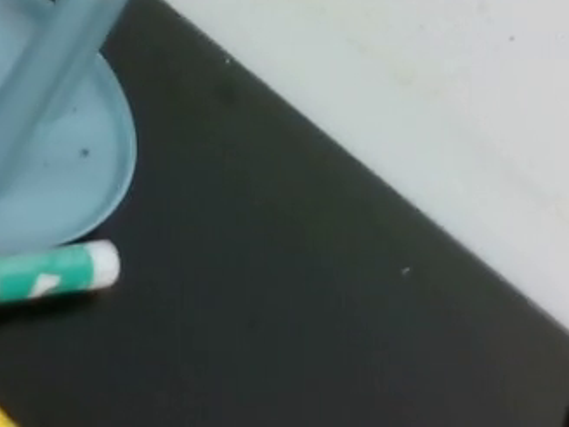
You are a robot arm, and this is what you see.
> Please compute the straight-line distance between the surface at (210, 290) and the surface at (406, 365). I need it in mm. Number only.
100
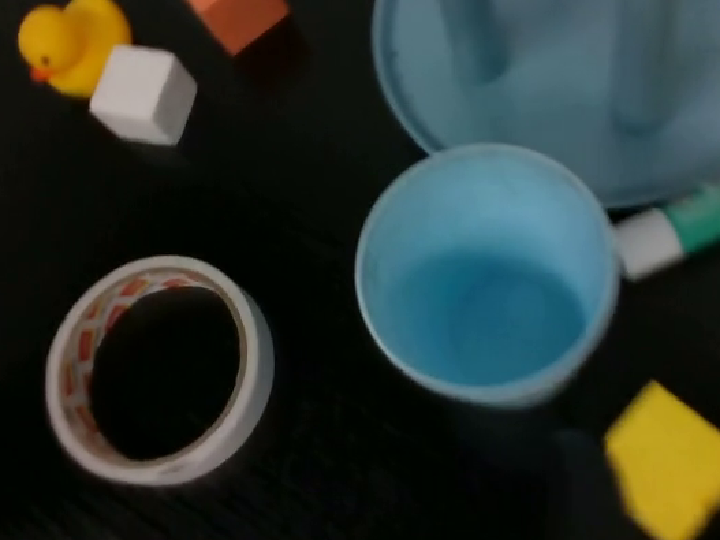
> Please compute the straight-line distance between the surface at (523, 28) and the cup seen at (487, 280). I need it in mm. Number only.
123
